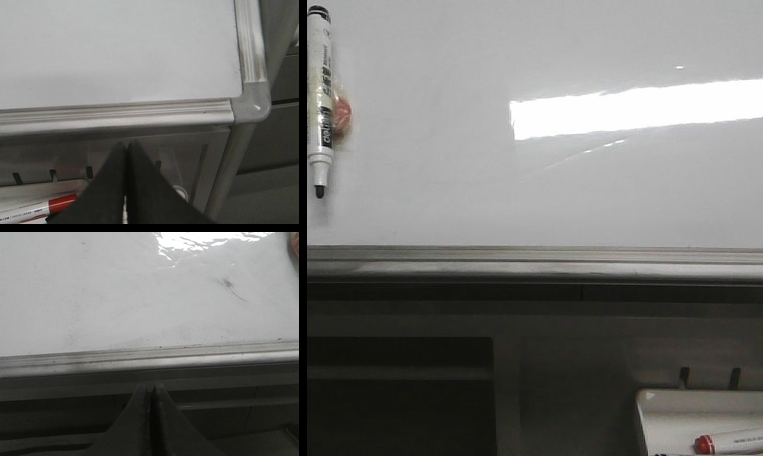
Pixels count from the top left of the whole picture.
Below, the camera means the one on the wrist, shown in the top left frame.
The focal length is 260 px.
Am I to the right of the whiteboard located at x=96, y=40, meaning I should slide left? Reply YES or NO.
YES.
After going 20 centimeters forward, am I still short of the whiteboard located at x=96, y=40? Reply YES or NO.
NO.
